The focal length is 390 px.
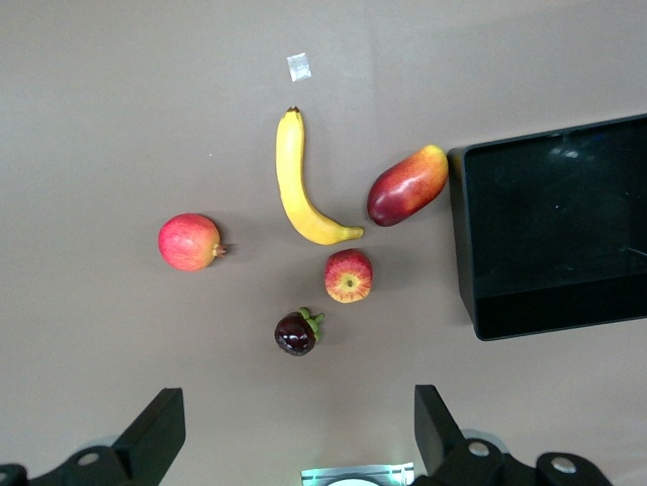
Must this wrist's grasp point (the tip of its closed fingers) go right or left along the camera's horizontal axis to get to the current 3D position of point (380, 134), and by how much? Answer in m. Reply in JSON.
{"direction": "right", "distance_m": 0.081}

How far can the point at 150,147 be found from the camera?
0.53 meters

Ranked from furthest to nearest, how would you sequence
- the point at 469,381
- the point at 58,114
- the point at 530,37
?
the point at 469,381, the point at 58,114, the point at 530,37

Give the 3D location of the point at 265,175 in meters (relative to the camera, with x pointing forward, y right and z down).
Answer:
(0.533, -0.083, -0.097)

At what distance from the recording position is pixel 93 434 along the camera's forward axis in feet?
2.21

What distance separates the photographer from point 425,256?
559 millimetres

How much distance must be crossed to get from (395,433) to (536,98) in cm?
54.5

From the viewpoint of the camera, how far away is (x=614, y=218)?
53.3cm

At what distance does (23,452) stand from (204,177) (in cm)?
60.7

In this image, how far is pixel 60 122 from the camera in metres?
0.52

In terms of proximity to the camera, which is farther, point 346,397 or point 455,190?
point 346,397

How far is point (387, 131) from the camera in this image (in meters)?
0.51

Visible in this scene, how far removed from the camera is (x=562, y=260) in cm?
55.5

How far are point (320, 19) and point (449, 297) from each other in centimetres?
41.1

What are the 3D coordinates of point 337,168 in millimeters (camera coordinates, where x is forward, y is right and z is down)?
(527, 14, -106)

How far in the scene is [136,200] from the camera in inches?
21.59

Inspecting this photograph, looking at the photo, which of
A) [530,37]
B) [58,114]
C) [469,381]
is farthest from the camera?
[469,381]

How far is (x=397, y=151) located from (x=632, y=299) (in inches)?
14.17

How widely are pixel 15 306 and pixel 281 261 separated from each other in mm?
426

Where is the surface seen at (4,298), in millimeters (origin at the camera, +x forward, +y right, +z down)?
(600, -498, 78)

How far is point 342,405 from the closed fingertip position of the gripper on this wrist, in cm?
51.4

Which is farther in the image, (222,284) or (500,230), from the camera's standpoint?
(222,284)

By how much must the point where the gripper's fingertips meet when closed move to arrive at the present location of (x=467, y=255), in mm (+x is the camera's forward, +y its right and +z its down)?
(313, 182, -52)

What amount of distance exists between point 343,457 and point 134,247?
0.48m

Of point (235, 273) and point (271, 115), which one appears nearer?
point (271, 115)

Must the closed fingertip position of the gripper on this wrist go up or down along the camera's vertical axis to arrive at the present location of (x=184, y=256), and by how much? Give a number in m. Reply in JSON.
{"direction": "up", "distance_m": 0.050}

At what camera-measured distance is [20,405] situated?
0.66 m
